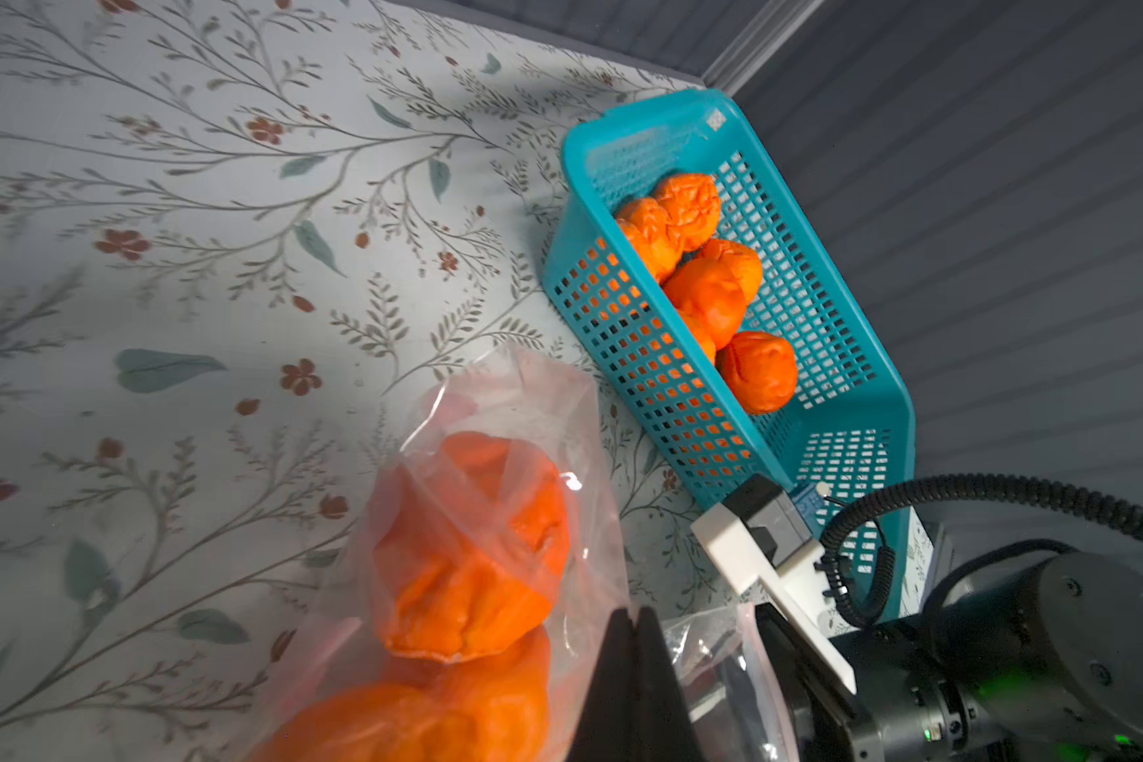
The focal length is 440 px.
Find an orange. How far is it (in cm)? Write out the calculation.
Location: (703, 288)
Edge pixels: (681, 267), (740, 324)
Size in the image = √((740 − 681)² + (324 − 267)²) = 82 px
Physical size ≈ 6.4 cm
Distance = focal length × physical size / size in the image = 440 × 6.4 / 82 = 34.3 cm
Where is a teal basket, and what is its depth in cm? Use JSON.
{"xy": [838, 439], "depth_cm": 45.2}
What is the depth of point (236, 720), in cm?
16.5
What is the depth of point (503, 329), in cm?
29.4
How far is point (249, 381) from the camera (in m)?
0.200
